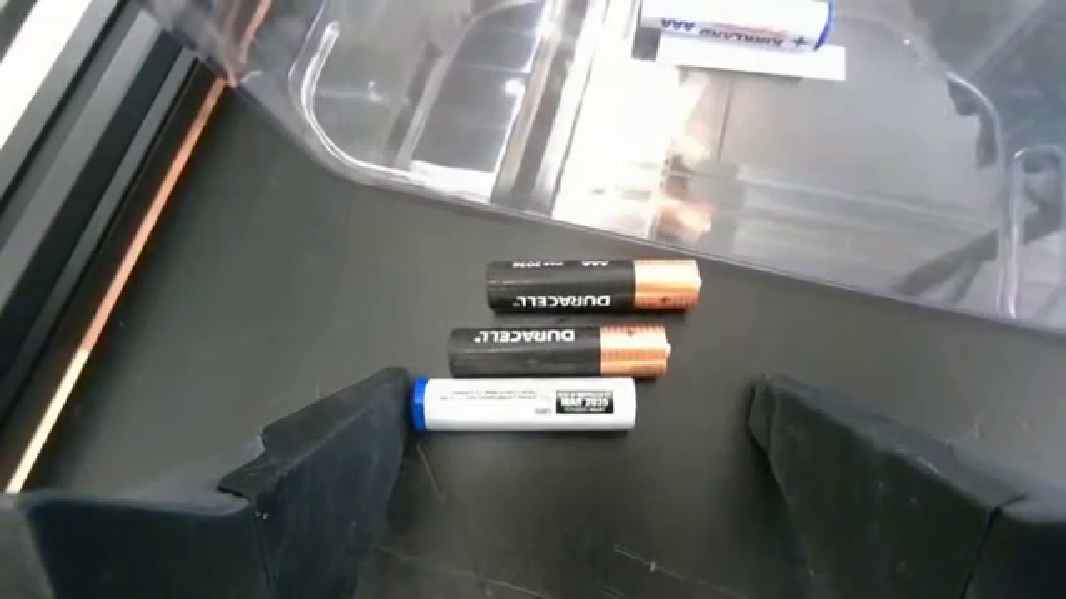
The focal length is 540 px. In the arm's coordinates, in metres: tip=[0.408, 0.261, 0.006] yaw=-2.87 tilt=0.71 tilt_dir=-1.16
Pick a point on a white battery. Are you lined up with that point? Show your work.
White battery: pixel (523, 406)
Spot straight below the gripper: (587, 399)
Error right in the picture ≈ -0.011 m
Error up in the picture ≈ -0.003 m
Picture right, in the arm's axes = (cos(yaw), sin(yaw)) = (cos(-2.87), sin(-2.87)) = (-0.963, -0.268)
Picture up, in the arm's axes = (-sin(yaw), cos(yaw)) = (0.268, -0.963)
Move = error right × picture right + error up × picture up = -0.011 × (-0.963, -0.268) + (-0.003) × (0.268, -0.963) = (0.010, 0.006) m
Target = tip + move = (0.408, 0.261) + (0.010, 0.006) = (0.418, 0.267) m
Distance to move = √(0.010² + 0.006²) = 0.012 m
Lined up (within 0.02 m)? 0.012 < 0.02, so yes
